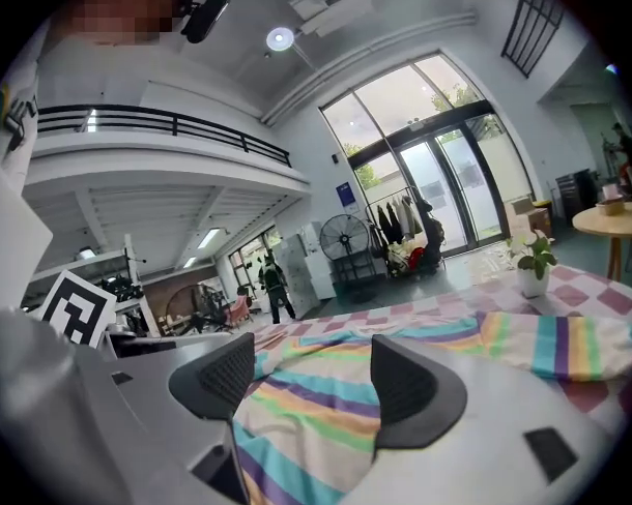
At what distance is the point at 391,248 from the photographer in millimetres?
2685

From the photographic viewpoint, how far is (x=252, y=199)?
315.1 cm

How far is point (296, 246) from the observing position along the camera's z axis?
3.426 m

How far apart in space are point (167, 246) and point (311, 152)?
14.084ft

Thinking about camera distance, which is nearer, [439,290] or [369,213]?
[439,290]

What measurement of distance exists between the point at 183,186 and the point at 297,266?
8.611 feet

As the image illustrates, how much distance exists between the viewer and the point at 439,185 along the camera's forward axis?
245.9 centimetres

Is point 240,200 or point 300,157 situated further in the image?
point 300,157

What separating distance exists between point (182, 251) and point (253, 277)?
7.845ft

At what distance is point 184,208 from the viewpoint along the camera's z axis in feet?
7.328

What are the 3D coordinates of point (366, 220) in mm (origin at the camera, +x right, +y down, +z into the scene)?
(987, -624, 2974)

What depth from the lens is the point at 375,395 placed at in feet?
0.591

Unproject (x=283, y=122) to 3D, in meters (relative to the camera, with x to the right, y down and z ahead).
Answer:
(-0.856, -3.562, 3.527)

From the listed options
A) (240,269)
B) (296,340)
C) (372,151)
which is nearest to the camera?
(296,340)

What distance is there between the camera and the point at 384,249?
9.028 feet

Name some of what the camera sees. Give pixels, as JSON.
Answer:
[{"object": "pot", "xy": [533, 284]}]

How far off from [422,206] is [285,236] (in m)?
3.165

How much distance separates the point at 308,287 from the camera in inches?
134.92
